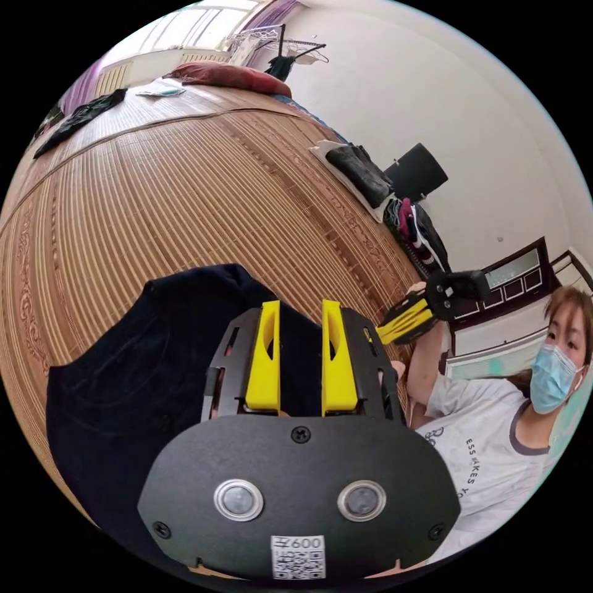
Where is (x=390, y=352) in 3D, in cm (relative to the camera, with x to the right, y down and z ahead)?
(29.7, 16.5, 49.6)

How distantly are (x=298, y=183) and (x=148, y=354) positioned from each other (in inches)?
21.40

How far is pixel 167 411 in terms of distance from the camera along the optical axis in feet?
0.57

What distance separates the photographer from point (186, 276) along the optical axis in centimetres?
23.3

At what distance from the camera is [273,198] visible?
0.41 meters

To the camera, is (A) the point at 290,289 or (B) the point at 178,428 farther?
(A) the point at 290,289

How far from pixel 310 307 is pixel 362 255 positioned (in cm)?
25.2

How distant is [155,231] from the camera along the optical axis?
23.5 cm

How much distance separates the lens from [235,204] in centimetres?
34.3

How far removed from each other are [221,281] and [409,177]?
2.73m

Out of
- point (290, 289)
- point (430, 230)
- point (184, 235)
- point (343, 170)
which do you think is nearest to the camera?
point (184, 235)

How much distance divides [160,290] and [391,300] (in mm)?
595

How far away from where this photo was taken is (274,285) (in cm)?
34.0

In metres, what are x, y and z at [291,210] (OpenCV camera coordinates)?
(-0.016, -0.242, 0.430)

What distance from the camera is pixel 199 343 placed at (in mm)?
231

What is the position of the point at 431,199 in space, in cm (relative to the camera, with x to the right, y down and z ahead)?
(208.9, -157.4, 196.5)

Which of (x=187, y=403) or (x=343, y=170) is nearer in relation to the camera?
(x=187, y=403)

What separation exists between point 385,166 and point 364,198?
2493mm

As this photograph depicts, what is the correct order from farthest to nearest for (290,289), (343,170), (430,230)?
(430,230)
(343,170)
(290,289)

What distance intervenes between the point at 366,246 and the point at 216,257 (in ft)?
1.43

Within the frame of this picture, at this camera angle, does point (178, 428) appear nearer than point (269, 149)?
Yes

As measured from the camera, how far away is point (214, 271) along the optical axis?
0.26 meters

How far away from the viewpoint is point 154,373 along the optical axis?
7.19 inches
